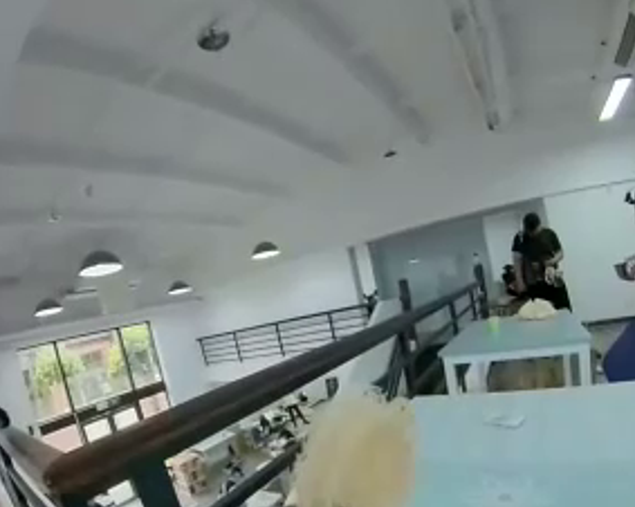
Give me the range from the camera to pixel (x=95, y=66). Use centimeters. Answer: 268 cm
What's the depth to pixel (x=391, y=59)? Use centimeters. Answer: 364 cm
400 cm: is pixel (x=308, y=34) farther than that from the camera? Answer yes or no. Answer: No
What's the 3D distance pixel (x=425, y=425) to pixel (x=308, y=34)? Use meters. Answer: 3.30 m
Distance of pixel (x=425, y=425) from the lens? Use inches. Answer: 33 in
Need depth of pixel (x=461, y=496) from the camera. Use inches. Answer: 18 in
